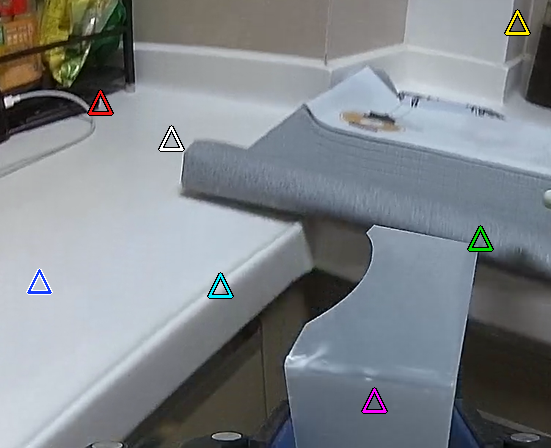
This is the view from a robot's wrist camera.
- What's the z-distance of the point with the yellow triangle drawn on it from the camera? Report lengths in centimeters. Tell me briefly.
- 68.0 cm, roughly.
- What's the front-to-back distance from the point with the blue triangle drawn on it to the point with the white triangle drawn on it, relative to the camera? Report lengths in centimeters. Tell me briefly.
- Close to 22.5 cm.
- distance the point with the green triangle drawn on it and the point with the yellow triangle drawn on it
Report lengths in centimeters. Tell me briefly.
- Just about 52.8 cm.
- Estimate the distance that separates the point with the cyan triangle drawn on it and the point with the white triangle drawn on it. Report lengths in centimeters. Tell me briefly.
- Around 26.9 cm, point to point.
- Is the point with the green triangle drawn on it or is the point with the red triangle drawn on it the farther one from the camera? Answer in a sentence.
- The point with the red triangle drawn on it is further.
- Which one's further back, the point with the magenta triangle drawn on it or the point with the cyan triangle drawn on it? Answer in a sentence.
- the point with the cyan triangle drawn on it
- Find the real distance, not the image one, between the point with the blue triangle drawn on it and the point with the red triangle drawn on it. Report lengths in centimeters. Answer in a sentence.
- It comes to 42.2 cm.
